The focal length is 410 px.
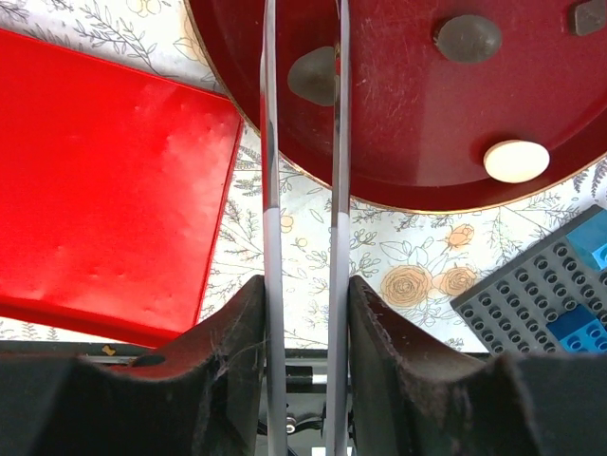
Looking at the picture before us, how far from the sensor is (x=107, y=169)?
0.888 feet

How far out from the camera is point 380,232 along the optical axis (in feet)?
0.977

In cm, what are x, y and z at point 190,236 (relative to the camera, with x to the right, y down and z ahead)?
(-8.1, 0.6, 29.3)

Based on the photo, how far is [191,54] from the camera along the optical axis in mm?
245

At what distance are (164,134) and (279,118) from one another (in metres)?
0.074

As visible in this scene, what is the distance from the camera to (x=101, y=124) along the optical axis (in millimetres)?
258

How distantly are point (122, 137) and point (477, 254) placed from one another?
0.263m

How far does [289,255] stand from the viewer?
0.303 metres

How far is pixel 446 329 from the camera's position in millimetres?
337

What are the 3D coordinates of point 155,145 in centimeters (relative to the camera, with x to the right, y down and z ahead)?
(-9.5, -5.3, 26.5)

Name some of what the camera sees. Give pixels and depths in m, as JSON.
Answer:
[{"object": "chocolate", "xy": [517, 160], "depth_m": 0.257}]

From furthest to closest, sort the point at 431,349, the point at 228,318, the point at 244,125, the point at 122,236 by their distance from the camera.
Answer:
the point at 122,236
the point at 244,125
the point at 228,318
the point at 431,349

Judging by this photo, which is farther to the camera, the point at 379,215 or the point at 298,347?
the point at 298,347

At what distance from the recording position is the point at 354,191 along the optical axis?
260mm

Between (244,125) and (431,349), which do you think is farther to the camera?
(244,125)

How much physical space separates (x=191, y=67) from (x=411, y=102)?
13.6 centimetres

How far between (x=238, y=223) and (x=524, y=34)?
215mm

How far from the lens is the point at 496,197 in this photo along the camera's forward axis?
0.266 m
